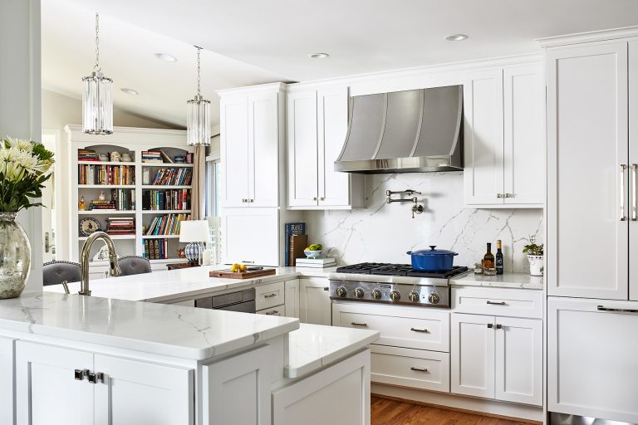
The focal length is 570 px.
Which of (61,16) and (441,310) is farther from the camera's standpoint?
(61,16)

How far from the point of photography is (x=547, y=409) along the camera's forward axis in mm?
3639

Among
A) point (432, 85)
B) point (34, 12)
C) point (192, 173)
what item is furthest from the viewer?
point (192, 173)

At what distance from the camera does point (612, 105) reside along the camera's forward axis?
3.48m

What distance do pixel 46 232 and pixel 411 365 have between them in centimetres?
598

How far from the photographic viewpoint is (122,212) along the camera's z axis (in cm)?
772

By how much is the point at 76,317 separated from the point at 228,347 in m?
0.60

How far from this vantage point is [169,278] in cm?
417

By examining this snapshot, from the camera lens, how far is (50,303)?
1.97 meters

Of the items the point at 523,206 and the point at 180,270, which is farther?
the point at 180,270

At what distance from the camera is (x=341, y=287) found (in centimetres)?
437

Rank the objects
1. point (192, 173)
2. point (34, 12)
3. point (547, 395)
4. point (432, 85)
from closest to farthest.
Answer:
point (34, 12)
point (547, 395)
point (432, 85)
point (192, 173)

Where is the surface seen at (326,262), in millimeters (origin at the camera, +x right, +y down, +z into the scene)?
(58, 415, 4742)

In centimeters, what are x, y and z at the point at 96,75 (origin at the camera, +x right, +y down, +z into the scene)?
(-145, -89, 376)

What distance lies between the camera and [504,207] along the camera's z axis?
162 inches

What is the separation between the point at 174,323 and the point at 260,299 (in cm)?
261

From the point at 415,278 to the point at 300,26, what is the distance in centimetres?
187

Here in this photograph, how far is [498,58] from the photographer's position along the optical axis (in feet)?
13.4

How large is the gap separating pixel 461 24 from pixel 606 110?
1041mm

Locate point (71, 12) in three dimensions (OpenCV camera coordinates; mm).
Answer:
(-2072, -1676, 4801)

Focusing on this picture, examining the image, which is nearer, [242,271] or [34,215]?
[34,215]

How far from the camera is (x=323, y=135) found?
4797 millimetres

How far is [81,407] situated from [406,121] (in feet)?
10.9
